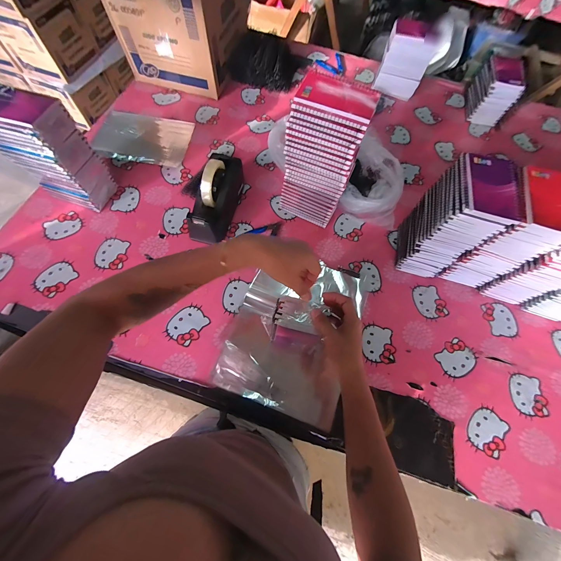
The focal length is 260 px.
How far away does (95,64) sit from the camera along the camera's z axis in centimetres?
177.8

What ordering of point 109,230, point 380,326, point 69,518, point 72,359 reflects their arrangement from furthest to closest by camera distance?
1. point 109,230
2. point 380,326
3. point 72,359
4. point 69,518

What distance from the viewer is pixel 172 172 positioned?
734 millimetres

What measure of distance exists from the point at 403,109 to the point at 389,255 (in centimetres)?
58.7

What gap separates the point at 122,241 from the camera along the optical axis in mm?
641

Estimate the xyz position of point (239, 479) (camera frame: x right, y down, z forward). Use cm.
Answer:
(-3.9, 19.1, 25.3)

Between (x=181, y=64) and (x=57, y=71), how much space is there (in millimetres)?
1446

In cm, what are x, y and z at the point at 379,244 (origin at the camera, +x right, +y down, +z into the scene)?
(25.3, -9.1, 67.2)

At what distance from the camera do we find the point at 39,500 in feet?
0.536

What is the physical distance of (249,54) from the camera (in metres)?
0.867

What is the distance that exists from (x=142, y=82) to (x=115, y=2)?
0.185 m

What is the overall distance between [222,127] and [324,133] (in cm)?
48.9

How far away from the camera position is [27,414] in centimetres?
20.1

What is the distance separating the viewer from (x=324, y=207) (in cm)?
62.2

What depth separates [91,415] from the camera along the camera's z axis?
126.6 cm

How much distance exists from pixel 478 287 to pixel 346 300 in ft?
1.350

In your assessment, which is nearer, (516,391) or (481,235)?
(481,235)

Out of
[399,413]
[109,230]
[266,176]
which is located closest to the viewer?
[399,413]

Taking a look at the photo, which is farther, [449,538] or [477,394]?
[449,538]

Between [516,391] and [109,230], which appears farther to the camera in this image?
[109,230]

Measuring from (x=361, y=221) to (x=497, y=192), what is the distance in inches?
11.54

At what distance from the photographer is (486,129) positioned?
870 mm

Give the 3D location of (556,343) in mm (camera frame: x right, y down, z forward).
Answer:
(632, 144, 603)
